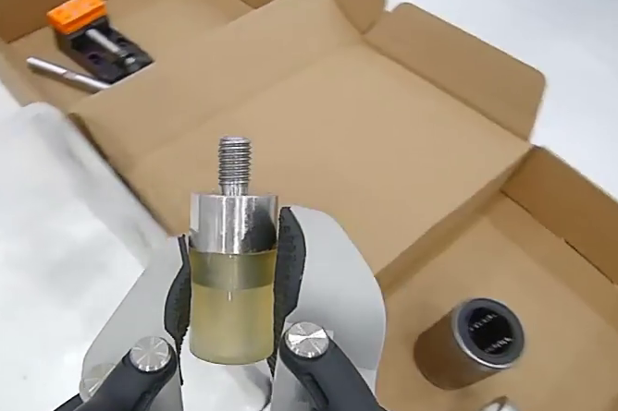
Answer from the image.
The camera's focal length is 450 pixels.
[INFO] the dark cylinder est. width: 0.048 m
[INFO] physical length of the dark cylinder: 0.080 m
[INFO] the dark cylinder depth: 0.307 m
